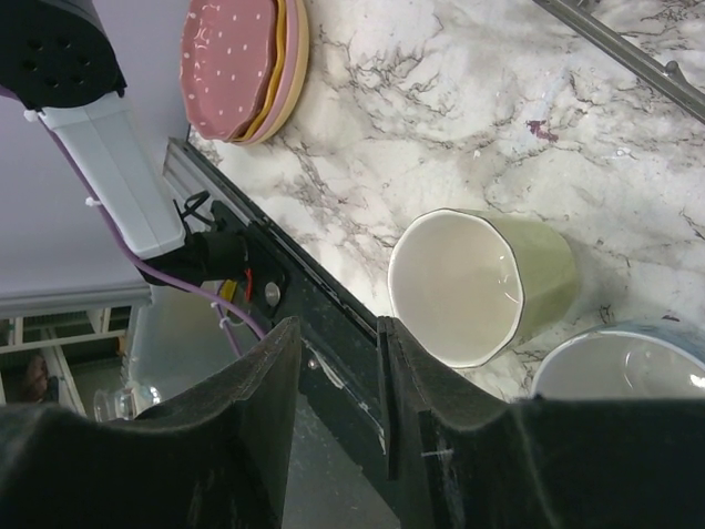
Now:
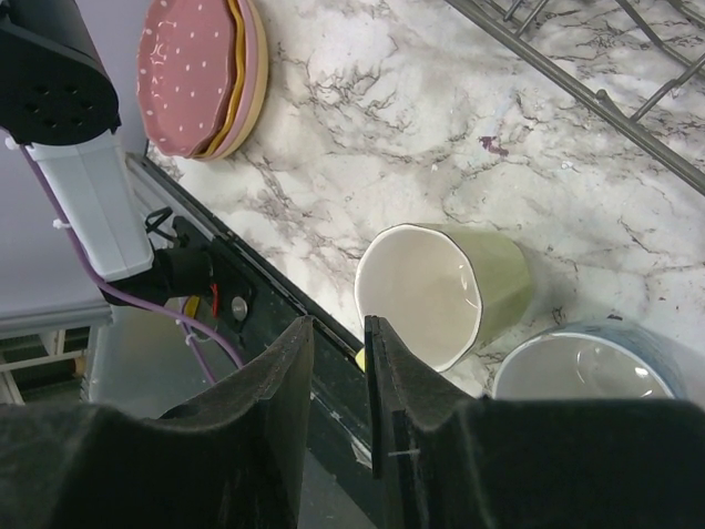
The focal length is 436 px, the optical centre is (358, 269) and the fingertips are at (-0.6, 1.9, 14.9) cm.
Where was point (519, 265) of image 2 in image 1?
[565, 258]
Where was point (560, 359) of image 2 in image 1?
[606, 361]
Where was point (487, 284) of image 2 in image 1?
[529, 276]
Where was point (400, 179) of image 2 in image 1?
[440, 165]
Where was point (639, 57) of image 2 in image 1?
out of view
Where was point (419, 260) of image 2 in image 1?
[457, 248]
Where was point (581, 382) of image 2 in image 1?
[628, 385]
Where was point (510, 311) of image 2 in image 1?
[553, 306]
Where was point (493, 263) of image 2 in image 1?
[537, 254]
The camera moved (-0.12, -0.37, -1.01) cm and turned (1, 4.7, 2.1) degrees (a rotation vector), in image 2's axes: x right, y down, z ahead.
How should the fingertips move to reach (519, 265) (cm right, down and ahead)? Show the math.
Same point in image 1: (565, 258)
Lens distortion: small
Without the rotation = (565, 258) rotated by (-1, -4.7, -2.1) degrees = (522, 259)
Parallax in y = 259 - 265 = -6 px, too small to triangulate
Depth by eye ≈ 27.2 cm
Right of the camera = (x - centre x) · depth / focal length = (519 - 358) · 27.2 / 436 = 10.0 cm
Down from the camera = (y - centre y) · depth / focal length = (265 - 269) · 27.2 / 436 = -0.2 cm
Offset = (right, down, depth) - fingertips = (10.0, -0.2, 27.2) - (-0.6, 1.9, 14.9) = (10.6, -2.1, 12.3) cm
Between the fingers? no
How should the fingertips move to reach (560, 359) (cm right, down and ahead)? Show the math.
Same point in image 1: (606, 361)
Lens distortion: small
Without the rotation = (606, 361) rotated by (-1, -4.7, -2.1) degrees = (565, 357)
Parallax in x = 565 - 560 = 5 px, too small to triangulate
Depth by eye ≈ 22.0 cm
Right of the camera = (x - centre x) · depth / focal length = (560 - 358) · 22.0 / 436 = 10.2 cm
Down from the camera = (y - centre y) · depth / focal length = (359 - 269) · 22.0 / 436 = 4.5 cm
Offset = (right, down, depth) - fingertips = (10.2, 4.5, 22.0) - (-0.6, 1.9, 14.9) = (10.8, 2.6, 7.1) cm
Between the fingers? no
